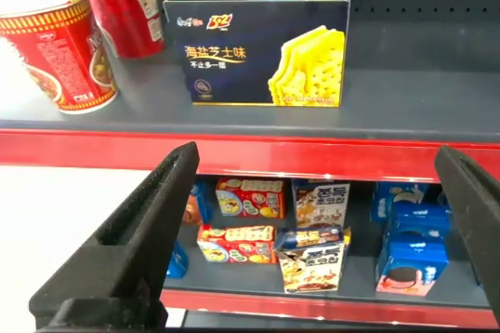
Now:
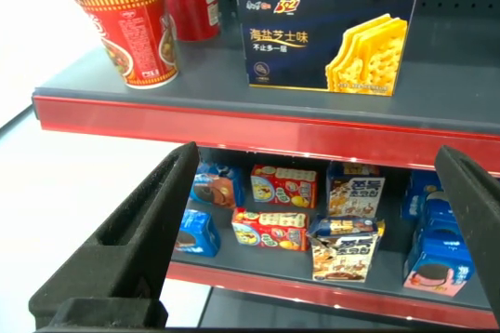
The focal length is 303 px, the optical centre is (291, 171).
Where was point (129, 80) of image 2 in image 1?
[61, 105]
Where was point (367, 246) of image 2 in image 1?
[335, 255]
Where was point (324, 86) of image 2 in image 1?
[270, 100]
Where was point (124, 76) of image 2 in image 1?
[54, 102]
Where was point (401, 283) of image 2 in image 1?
[374, 288]
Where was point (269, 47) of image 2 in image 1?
[208, 64]
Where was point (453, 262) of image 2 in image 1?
[420, 264]
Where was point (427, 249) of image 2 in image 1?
[394, 253]
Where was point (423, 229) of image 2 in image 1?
[389, 232]
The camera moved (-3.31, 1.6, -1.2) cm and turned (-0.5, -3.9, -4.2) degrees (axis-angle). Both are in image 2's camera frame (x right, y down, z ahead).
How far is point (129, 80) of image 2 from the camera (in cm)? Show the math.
In image 1: (61, 105)
Lens distortion: small
With the camera's turn undone = (61, 105) rotated by (0.5, 3.9, 4.2) degrees = (97, 90)
Disparity in x = 97 − 129 = -32 px
Pixels from centre = 97 − 291 = -194 px
Depth = (focal length × move right − pixels from centre × move ahead) ÷ disparity = (303 × (-3.31) − (-194) × (-1.2)) ÷ (-32) = (-1002.93 − 232.8) ÷ (-32) = -1235.73 ÷ (-32) = 38.6 cm
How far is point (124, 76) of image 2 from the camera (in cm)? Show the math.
In image 1: (54, 102)
Lens distortion: small
With the camera's turn undone = (54, 102) rotated by (0.5, 3.9, 4.2) degrees = (91, 87)
Disparity in x = 91 − 124 = -33 px
Pixels from centre = 91 − 291 = -200 px
Depth = (focal length × move right − pixels from centre × move ahead) ÷ disparity = (303 × (-3.31) − (-200) × (-1.2)) ÷ (-33) = (-1002.93 − 240) ÷ (-33) = -1242.93 ÷ (-33) = 37.7 cm
